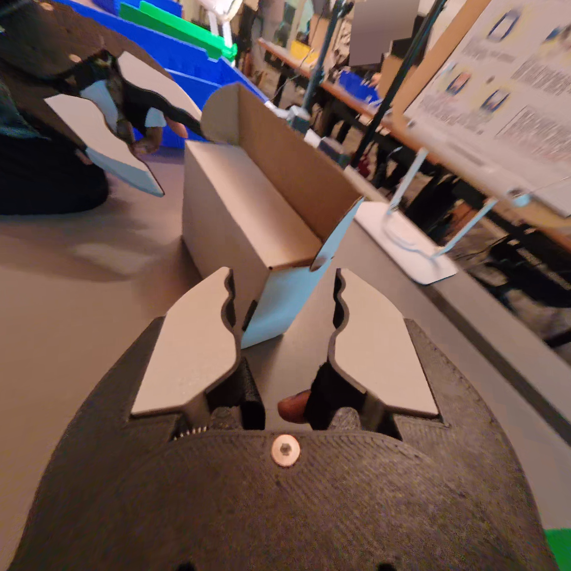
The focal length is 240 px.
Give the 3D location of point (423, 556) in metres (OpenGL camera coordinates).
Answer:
(0.022, -0.043, -0.038)

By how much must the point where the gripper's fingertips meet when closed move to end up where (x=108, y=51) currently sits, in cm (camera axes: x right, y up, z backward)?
(-14.4, 18.3, -5.1)

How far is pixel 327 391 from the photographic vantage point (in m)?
0.078

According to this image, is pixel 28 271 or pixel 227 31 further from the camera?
pixel 227 31

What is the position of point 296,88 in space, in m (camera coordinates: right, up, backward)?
(0.197, 3.489, -4.242)

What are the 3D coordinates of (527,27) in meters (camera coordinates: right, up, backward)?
(0.311, 0.331, -0.308)

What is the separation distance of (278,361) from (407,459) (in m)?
0.176

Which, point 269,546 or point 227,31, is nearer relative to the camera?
point 269,546

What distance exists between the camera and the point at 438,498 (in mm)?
44

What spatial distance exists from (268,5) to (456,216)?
3.709 metres

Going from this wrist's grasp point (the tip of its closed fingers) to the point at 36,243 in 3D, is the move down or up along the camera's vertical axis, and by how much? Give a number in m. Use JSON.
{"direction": "up", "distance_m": 0.029}

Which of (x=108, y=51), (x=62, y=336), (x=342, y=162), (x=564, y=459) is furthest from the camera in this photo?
(x=342, y=162)

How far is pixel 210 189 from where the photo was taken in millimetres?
174

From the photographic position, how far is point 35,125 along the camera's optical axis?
0.177 m

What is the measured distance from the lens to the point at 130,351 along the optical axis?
0.077 m

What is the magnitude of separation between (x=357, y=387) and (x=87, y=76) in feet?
0.969

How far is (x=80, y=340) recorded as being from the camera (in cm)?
17.3

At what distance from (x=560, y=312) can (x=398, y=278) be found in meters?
3.438

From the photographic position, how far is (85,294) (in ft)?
0.639

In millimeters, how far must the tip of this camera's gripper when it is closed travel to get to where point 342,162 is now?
485

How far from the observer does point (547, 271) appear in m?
1.243

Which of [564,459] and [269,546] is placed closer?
[269,546]

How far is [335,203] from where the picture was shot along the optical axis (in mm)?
146

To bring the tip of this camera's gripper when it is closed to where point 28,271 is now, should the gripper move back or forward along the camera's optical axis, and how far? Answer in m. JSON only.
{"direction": "forward", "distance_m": 0.046}

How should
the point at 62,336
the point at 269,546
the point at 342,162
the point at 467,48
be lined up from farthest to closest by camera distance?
the point at 342,162 > the point at 467,48 > the point at 62,336 > the point at 269,546

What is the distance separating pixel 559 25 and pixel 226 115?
425mm

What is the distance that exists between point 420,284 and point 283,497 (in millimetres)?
423
